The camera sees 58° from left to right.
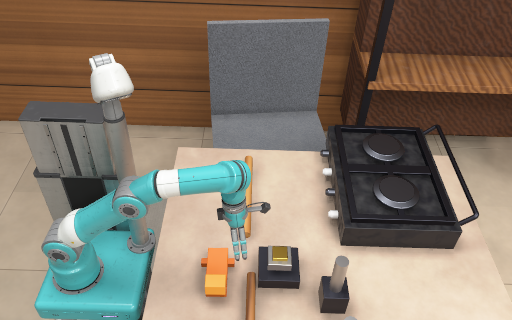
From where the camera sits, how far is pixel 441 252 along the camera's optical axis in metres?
1.468

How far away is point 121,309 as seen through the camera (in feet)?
4.350

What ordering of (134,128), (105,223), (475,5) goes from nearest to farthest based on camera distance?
1. (105,223)
2. (475,5)
3. (134,128)

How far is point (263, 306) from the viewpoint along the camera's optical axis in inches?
51.59

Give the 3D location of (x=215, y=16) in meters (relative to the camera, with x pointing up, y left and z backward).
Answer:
(0.776, 0.219, -2.516)

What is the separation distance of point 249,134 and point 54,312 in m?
1.225

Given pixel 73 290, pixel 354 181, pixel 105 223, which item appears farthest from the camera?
pixel 354 181

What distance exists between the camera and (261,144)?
2.223 meters

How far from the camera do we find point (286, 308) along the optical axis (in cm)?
130.8

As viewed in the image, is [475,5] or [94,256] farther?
[475,5]

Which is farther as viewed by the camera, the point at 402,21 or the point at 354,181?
the point at 402,21

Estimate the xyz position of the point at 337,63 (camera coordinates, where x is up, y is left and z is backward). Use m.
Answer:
(0.560, -0.473, -2.702)

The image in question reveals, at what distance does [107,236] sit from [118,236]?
35mm

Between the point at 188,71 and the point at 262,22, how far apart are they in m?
0.812

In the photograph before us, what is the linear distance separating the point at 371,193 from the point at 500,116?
61.19 inches

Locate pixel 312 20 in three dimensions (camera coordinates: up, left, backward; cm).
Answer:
(62.9, -25.5, -209.7)

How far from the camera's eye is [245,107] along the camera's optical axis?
2371 millimetres

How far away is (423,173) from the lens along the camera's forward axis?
1.575 m

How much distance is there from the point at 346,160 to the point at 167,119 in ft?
5.474

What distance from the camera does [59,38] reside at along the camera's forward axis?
8.588ft

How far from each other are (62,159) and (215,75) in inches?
41.25

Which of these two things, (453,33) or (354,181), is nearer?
(354,181)

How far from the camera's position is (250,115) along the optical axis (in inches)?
94.02
